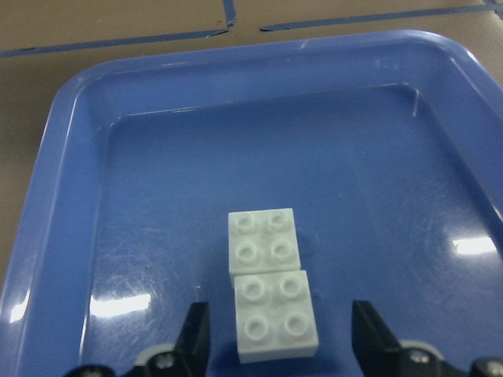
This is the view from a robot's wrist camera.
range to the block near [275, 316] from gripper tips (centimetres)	1.3
